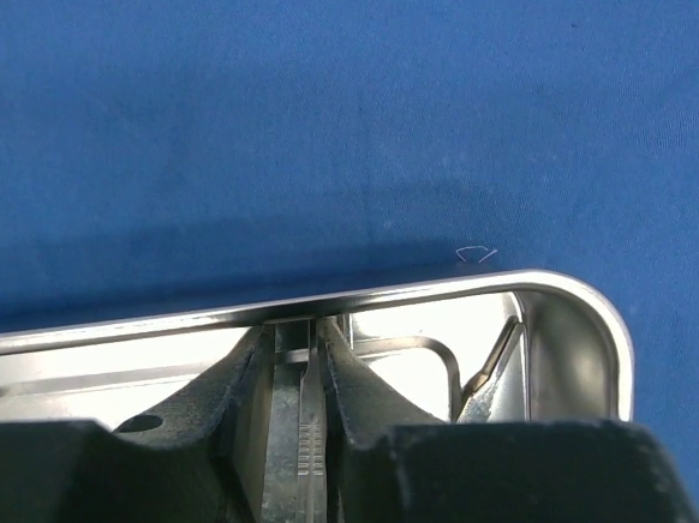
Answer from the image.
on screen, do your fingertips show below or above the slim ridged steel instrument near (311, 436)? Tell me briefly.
In the picture, the fingertips are above the slim ridged steel instrument near (311, 436).

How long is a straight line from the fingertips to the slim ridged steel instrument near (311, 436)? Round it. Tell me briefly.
approx 4 centimeters

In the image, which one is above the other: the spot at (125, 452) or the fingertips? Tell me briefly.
The fingertips appear above the spot at (125, 452) in the image.

